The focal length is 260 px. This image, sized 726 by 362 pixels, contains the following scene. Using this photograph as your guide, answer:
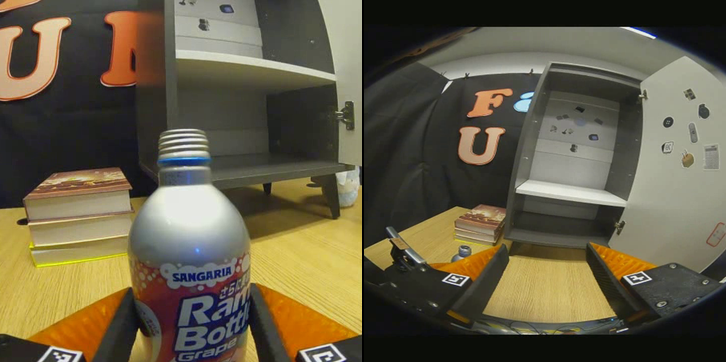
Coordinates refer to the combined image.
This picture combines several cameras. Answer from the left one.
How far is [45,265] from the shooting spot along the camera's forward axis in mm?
358

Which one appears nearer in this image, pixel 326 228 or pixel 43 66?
pixel 326 228

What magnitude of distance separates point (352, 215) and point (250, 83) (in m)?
0.402

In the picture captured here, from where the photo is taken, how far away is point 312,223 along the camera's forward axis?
478 mm

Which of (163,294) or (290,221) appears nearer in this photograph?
(163,294)

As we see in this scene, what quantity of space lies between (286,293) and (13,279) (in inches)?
15.12

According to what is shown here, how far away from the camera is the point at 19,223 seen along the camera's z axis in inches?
21.70

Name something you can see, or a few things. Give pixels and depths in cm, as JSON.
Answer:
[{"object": "bottle", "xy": [190, 267], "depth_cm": 9.7}]

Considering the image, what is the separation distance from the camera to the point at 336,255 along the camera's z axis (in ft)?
1.115

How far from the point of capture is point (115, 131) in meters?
0.727

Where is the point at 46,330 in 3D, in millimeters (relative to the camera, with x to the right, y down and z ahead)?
(-62, 76, 86)

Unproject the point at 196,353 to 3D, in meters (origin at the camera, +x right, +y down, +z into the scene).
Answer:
(0.006, 0.096, 0.100)

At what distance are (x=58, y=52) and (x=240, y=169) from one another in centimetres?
66.4

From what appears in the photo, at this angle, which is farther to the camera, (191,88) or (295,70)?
(191,88)

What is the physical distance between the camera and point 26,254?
0.392 meters

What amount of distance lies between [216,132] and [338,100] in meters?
0.314

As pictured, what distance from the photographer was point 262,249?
1.298 feet

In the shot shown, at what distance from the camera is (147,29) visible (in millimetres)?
425
